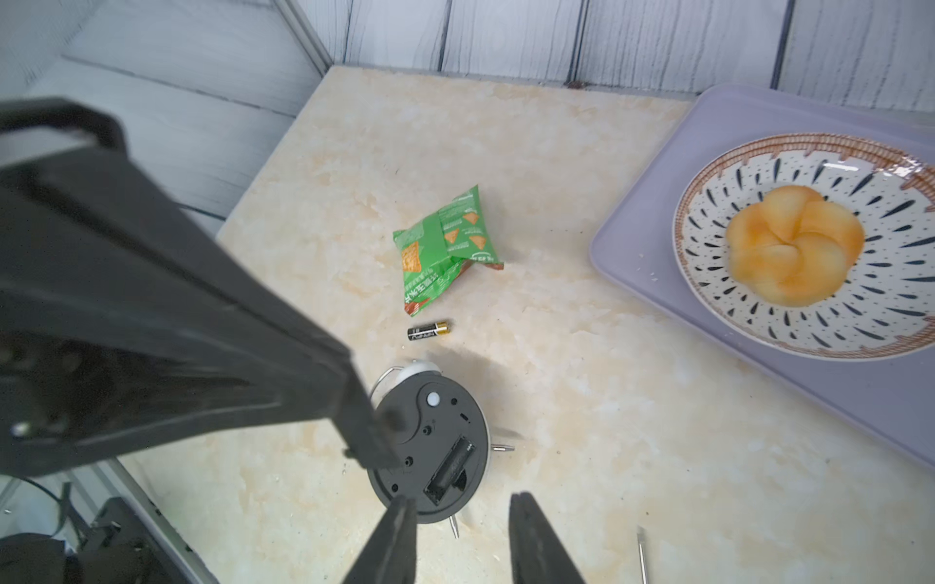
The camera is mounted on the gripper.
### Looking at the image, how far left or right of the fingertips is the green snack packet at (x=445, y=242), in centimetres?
left 2.2 cm

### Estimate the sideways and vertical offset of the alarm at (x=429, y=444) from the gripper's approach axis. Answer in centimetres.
left 3.1 cm, then down 13.9 cm

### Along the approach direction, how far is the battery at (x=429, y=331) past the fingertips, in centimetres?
26.2 cm

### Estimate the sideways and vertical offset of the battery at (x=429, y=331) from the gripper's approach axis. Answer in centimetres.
left 4.1 cm, then down 9.9 cm

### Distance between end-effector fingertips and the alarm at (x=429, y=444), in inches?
8.0 in

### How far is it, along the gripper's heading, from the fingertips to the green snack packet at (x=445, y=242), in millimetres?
278 mm

